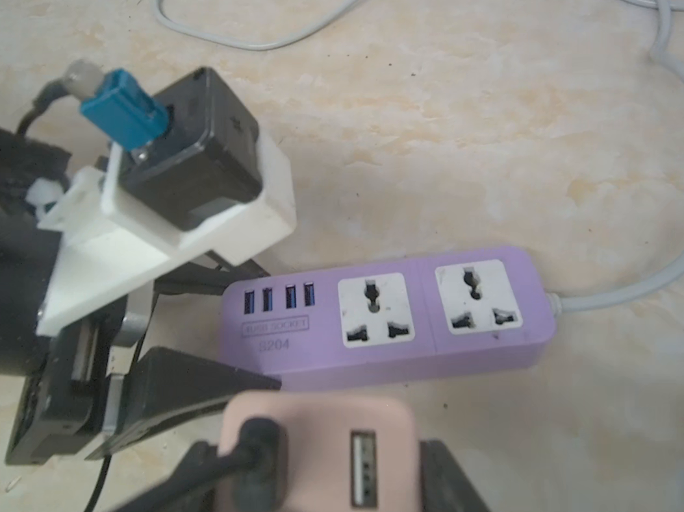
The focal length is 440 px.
Input: Please determine how far apart the pale pink plug adapter located at (351, 507) and the power strip located at (446, 315) are.
Output: approximately 0.126m
Input: Give the depth of the pale pink plug adapter relative to the camera.
Output: approximately 0.079m
Input: Give an estimate of the overall length of the power strip located at (446, 315).
Output: approximately 0.149m
